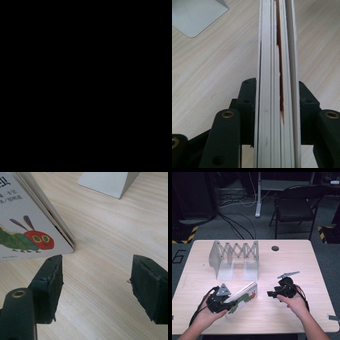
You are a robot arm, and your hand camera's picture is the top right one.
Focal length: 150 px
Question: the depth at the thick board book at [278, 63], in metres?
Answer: About 0.084 m.

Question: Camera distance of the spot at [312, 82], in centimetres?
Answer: About 21.1 cm.

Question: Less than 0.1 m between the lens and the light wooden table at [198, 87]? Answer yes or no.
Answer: no

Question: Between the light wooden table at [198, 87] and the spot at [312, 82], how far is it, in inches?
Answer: Somewhere around 6.2 in.

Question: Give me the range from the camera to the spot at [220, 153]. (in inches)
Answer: Maybe 2.0 in.

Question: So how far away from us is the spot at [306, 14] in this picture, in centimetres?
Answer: Its depth is about 26.1 cm.

